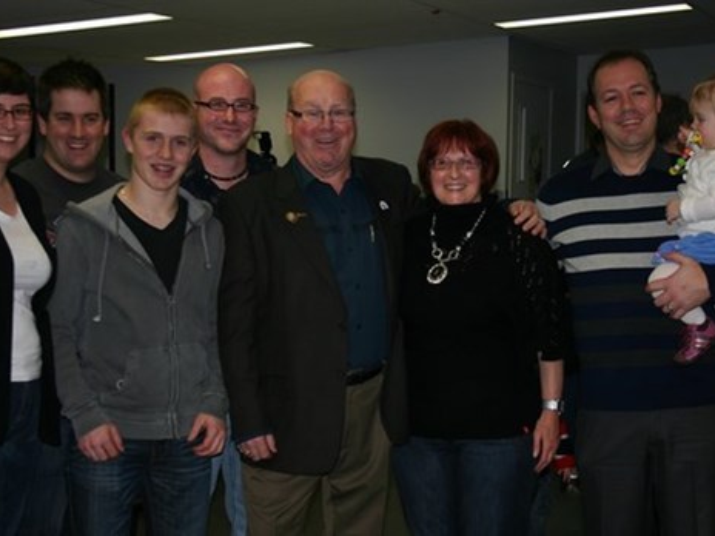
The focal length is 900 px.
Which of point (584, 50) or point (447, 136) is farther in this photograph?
point (584, 50)

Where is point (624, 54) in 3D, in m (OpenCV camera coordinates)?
(0.75, -0.60, 2.50)

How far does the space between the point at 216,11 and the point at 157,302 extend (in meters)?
5.04

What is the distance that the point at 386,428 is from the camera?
8.40ft

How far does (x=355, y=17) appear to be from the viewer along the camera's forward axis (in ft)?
23.4

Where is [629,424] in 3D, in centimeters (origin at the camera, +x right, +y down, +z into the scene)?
(73, 42, 239)

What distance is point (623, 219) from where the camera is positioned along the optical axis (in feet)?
7.91

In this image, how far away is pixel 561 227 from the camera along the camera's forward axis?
8.24 feet

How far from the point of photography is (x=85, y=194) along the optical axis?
299 cm

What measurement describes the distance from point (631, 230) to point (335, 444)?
1003 mm

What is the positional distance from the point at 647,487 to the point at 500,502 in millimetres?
411

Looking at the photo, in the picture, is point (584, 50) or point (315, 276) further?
point (584, 50)

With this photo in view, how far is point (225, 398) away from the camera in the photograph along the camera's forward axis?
2.38 metres

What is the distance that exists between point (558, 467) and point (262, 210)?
1171 mm

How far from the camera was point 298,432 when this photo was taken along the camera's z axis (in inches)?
97.6

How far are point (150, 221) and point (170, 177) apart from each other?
12 cm

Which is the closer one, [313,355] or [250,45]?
[313,355]

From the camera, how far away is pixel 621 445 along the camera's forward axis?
7.86ft

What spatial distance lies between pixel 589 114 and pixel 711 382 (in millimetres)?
825

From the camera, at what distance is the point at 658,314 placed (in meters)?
2.39

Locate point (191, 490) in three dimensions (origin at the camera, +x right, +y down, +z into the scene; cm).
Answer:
(-44, 59, 237)
